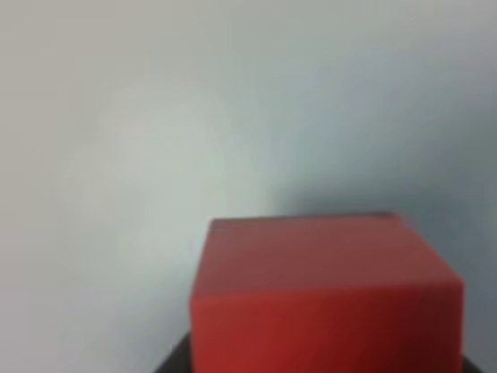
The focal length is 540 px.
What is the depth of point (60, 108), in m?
0.169
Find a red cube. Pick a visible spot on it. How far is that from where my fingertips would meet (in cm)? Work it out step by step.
Where the fingertips would meet: at (299, 351), depth ≈ 12.0 cm
Red cube: at (324, 327), depth ≈ 9.6 cm
Forward = object depth - fingertip depth = 9.6 - 12.0 = -2.4 cm
Right of the fingertips ≈ 0.4 cm
Down from the fingertips ≈ -1.0 cm
Straight-line distance = √(forward² + right² + down²) = √((-2.4)² + 0.4² + (-1.0)²) = 2.6 cm
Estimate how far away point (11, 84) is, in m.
0.167
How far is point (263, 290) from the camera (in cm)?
9.5
